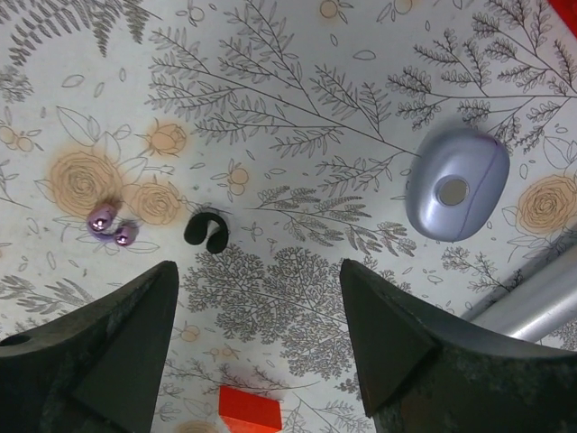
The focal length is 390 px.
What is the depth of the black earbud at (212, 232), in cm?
23.2
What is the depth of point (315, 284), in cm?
25.7
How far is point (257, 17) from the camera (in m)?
0.192
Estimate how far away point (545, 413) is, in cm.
4.6
